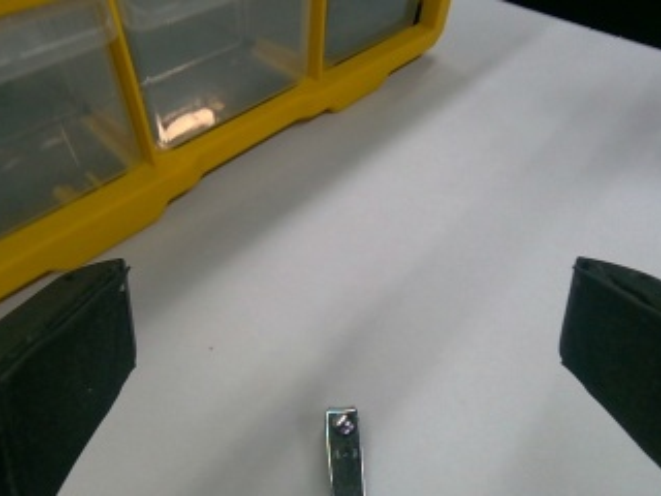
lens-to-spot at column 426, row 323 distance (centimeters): 20.2
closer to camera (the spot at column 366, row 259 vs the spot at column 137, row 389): spot at column 137, row 389
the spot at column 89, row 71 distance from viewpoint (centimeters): 17.2
